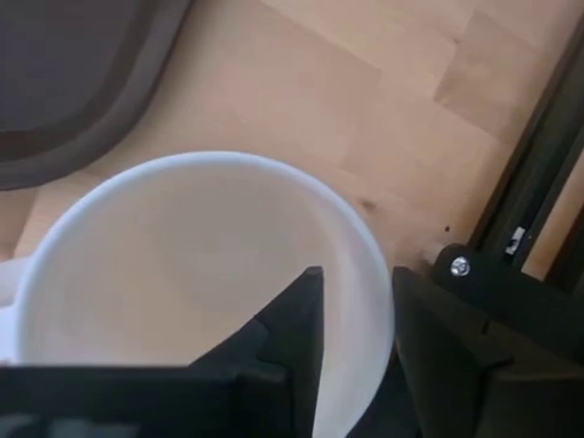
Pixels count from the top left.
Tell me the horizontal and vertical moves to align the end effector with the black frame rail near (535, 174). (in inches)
right: 3.7, up: 0.3
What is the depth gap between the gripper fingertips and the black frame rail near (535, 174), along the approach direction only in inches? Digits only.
3.5
